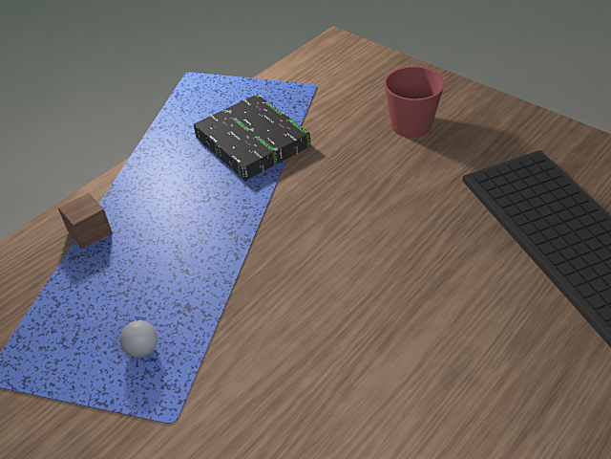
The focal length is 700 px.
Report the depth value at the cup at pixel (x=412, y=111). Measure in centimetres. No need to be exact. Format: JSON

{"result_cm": 104}

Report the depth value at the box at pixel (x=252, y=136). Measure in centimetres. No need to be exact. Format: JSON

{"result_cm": 106}

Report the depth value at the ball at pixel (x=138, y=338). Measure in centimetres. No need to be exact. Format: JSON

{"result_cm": 79}

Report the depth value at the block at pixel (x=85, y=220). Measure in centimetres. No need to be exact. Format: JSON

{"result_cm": 93}

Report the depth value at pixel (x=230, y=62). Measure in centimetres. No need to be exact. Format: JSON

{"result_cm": 276}

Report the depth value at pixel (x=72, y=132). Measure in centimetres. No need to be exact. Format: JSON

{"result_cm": 249}

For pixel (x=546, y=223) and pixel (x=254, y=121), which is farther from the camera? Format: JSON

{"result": "pixel (x=254, y=121)"}

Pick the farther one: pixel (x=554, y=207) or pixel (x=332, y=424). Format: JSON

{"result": "pixel (x=554, y=207)"}

